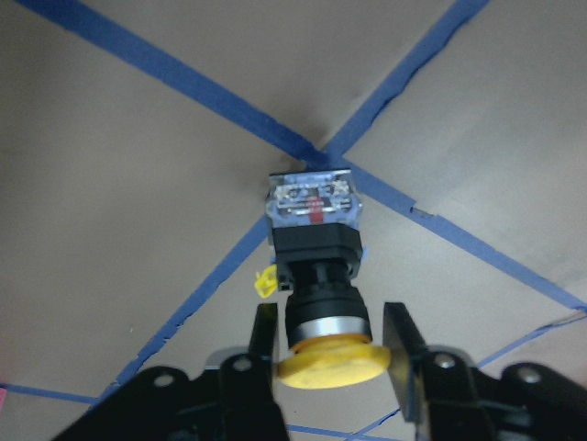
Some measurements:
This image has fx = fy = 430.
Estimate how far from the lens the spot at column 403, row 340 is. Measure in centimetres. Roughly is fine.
12 centimetres
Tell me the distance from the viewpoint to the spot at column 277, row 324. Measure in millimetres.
141 millimetres
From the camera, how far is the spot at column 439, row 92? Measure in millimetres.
165 millimetres
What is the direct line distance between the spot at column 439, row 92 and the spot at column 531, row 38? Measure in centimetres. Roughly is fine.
4 centimetres
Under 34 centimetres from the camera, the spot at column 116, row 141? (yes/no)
yes
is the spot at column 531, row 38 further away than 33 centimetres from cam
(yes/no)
no
